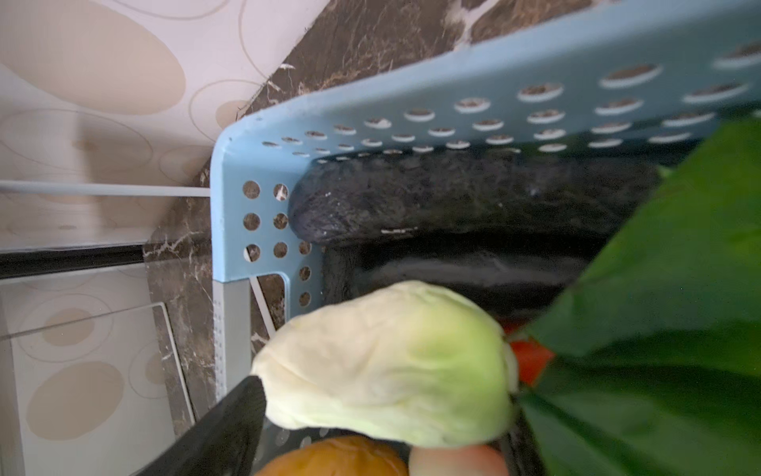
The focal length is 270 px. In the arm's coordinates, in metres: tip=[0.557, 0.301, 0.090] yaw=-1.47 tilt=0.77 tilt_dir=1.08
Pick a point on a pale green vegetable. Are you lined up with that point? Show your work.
Pale green vegetable: pixel (387, 367)
Going straight down, the gripper lands at: (377, 388)
Gap right in the image ~ 0.014 m
Gap up in the image ~ 0.017 m
Image right, in the arm's axes = (cos(yaw), sin(yaw)) = (cos(-1.47), sin(-1.47)) = (0.101, -0.995)
Image up, in the arm's axes = (-sin(yaw), cos(yaw)) = (0.995, 0.101)
Move = gap right * image right + gap up * image up = 0.014 * (0.101, -0.995) + 0.017 * (0.995, 0.101) = (0.018, -0.012) m
New position = tip + move = (0.557, 0.301) + (0.018, -0.012) = (0.575, 0.289) m
Distance to move = sqrt(0.018**2 + (-0.012)**2) = 0.022 m
Lined up (within 0.02 m)? 0.022 >= 0.02, so no
